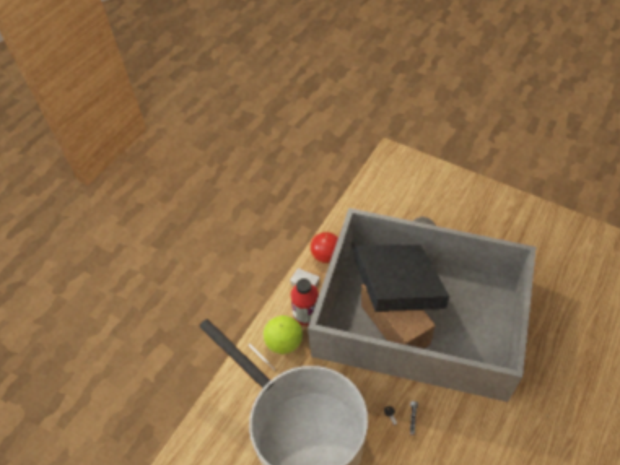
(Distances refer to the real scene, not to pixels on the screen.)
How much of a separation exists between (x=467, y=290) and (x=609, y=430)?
1.302ft

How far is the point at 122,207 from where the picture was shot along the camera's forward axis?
2.682 metres

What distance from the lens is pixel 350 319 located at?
4.216 feet

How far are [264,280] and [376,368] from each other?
1269 millimetres

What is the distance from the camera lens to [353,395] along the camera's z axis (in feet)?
3.606

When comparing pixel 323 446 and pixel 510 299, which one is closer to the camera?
pixel 323 446

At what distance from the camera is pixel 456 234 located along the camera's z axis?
1264mm

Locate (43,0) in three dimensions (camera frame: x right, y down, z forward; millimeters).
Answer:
(-885, -772, 2233)

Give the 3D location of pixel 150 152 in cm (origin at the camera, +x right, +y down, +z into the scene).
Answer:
(-70.1, -35.4, 287.2)

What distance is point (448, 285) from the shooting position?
1.324 metres

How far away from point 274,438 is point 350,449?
14.4 centimetres

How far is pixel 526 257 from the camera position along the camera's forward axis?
125.3cm

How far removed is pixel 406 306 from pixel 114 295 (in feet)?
5.172

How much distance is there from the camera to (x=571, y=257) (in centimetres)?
135.7

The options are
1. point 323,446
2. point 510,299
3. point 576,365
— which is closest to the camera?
point 323,446

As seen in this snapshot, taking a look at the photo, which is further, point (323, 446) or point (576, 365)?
point (576, 365)

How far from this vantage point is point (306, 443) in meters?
1.130
